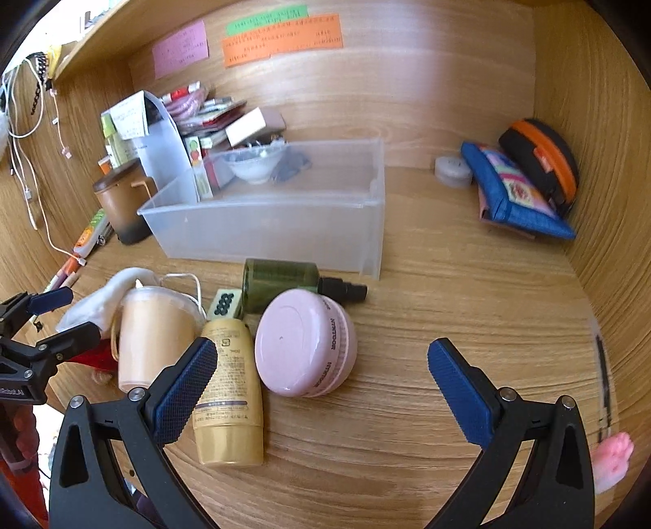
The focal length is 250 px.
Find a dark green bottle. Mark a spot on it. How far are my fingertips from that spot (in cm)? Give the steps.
Where the fingertips would meet: pixel (323, 339), depth ~ 12.9 cm
Dark green bottle: pixel (265, 280), depth ~ 16.4 cm
Ahead = object depth - fingertip depth = 16.4 - 12.9 = 3.5 cm
Right of the fingertips ~ -3.8 cm
Down from the fingertips ~ -3.0 cm
Total distance = sqrt(ahead**2 + right**2 + down**2) = sqrt(3.5**2 + (-3.8)**2 + (-3.0)**2) = 6.0 cm
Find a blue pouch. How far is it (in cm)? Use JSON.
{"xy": [516, 204], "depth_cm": 19.8}
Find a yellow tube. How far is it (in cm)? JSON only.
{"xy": [227, 416], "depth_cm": 11.8}
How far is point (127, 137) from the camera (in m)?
0.28
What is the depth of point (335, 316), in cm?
12.8
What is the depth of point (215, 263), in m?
0.26
